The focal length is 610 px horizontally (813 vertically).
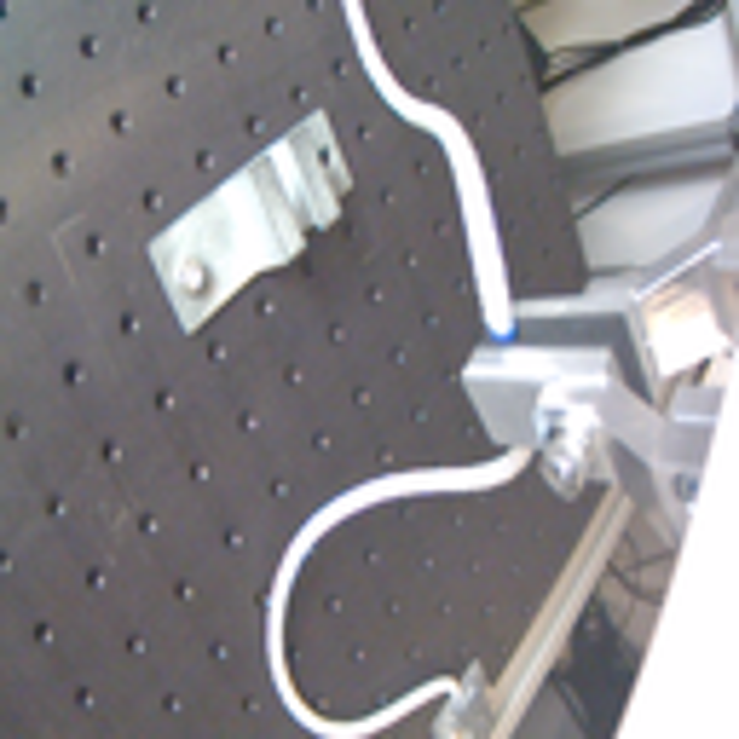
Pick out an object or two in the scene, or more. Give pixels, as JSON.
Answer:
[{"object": "cable", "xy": [493, 245]}]

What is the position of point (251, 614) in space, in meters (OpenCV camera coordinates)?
(-0.047, 0.077, 0.241)

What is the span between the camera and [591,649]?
0.45m

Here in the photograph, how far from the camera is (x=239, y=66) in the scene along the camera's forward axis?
233 mm

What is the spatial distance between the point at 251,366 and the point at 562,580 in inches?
9.36

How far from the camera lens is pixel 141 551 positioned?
21.3cm

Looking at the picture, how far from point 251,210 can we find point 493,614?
0.22 metres

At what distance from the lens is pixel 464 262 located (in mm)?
310

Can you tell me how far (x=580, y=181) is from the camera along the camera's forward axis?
1.09 metres

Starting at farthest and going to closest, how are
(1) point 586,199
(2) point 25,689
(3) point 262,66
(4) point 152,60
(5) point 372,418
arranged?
(1) point 586,199, (5) point 372,418, (3) point 262,66, (4) point 152,60, (2) point 25,689

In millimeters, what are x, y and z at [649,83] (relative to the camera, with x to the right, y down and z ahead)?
(502, -376, 949)

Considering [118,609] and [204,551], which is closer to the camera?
[118,609]

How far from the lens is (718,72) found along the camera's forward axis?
0.85m

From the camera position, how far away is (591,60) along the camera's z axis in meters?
1.03

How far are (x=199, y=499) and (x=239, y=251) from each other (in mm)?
74

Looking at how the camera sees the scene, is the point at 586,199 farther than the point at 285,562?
Yes

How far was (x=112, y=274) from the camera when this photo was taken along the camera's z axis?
8.09 inches

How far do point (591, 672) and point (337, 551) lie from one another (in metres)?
0.29
